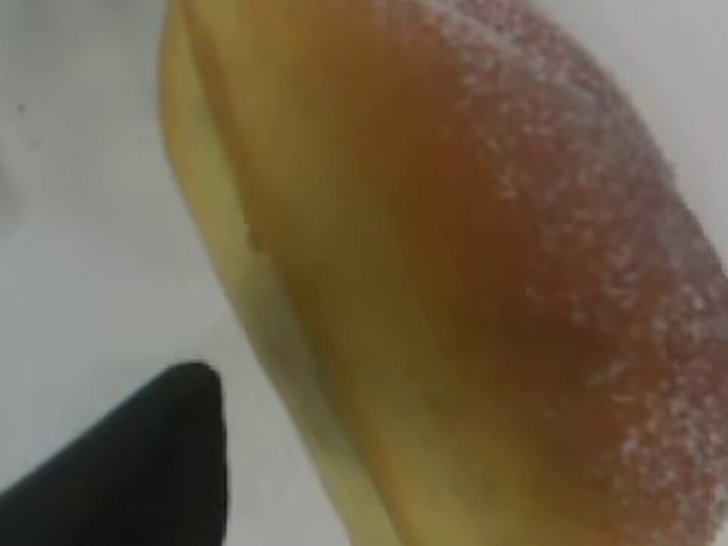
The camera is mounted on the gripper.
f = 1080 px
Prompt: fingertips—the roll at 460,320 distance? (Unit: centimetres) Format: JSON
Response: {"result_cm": 1.6}

